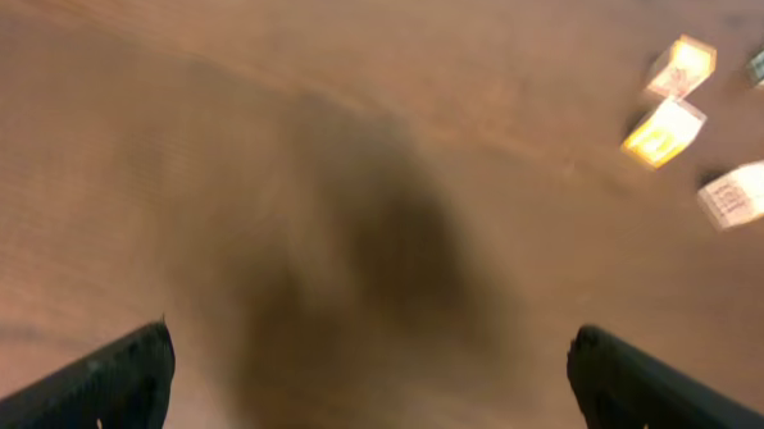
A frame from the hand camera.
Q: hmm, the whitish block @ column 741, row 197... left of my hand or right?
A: right
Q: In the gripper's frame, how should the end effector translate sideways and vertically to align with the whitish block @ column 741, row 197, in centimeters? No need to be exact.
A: right 24 and down 5
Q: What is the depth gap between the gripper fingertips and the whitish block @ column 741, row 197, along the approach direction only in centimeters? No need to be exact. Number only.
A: 17
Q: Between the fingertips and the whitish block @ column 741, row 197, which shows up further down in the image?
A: the fingertips
